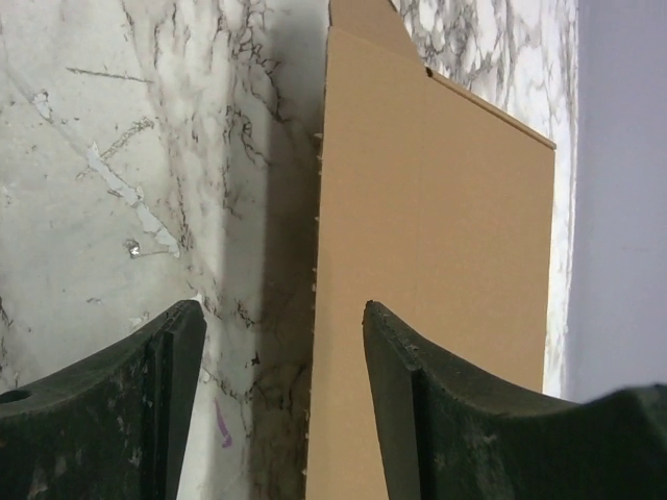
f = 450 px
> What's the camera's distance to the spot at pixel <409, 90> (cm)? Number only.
20.5
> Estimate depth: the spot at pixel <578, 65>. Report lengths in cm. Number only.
61.7
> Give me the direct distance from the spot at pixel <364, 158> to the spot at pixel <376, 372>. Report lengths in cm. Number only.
9.6
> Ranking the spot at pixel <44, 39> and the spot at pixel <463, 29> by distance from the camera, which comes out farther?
spot at pixel <463, 29>
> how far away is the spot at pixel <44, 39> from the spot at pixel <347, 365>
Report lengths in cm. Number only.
16.3
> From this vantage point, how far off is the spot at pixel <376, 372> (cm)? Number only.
12.0
